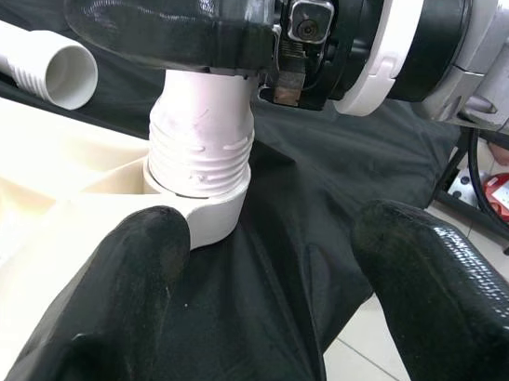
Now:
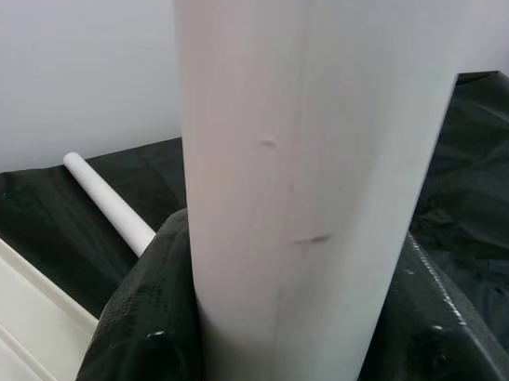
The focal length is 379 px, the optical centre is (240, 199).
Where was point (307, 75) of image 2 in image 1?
out of view
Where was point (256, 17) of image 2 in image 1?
out of view
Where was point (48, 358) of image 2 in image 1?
out of view
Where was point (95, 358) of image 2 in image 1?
on the gripper
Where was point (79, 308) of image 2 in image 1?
out of view
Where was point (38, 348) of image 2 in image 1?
out of view
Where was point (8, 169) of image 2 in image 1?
out of view
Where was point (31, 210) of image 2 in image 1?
out of view
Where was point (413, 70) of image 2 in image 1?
out of view
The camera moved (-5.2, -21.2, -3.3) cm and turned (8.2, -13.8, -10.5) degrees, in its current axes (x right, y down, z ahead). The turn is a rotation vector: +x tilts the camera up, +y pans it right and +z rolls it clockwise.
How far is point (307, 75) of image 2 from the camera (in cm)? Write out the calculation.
Match in image 1: out of view, so can't triangulate
Estimated depth: about 5.2 cm
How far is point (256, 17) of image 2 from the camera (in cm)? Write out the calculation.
Match in image 1: out of view, so can't triangulate
Estimated depth: about 5.0 cm
